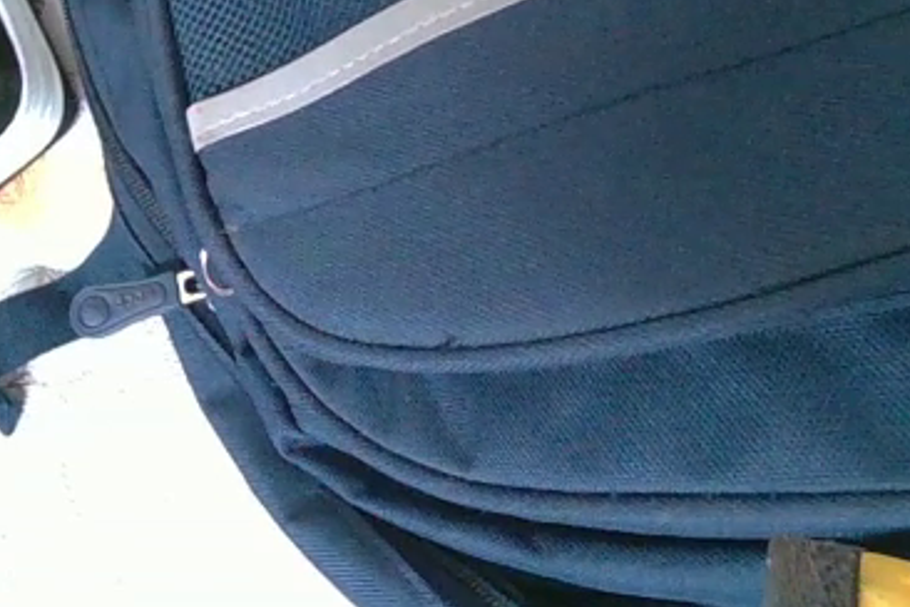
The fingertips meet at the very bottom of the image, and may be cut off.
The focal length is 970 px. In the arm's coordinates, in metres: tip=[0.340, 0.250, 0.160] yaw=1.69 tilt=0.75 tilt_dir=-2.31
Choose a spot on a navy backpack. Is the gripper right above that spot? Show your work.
Navy backpack: at (600, 33)
Spot straight below the gripper: (582, 494)
Error right in the image ≈ 0.009 m
Error up in the image ≈ 0.070 m
Image right, in the arm's axes = (cos(yaw), sin(yaw)) = (cos(1.69), sin(1.69)) = (-0.119, 0.993)
Image up, in the arm's axes = (-sin(yaw), cos(yaw)) = (-0.993, -0.119)
Move = error right × image right + error up × image up = 0.009 × (-0.119, 0.993) + 0.070 × (-0.993, -0.119) = (-0.071, 0.001) m
New position = tip + move = (0.340, 0.250) + (-0.071, 0.001) = (0.269, 0.251) m
Distance to move = √((-0.071)² + 0.001²) = 0.071 m
Lined up (within 0.02 m)? 0.071 ≥ 0.02, so no
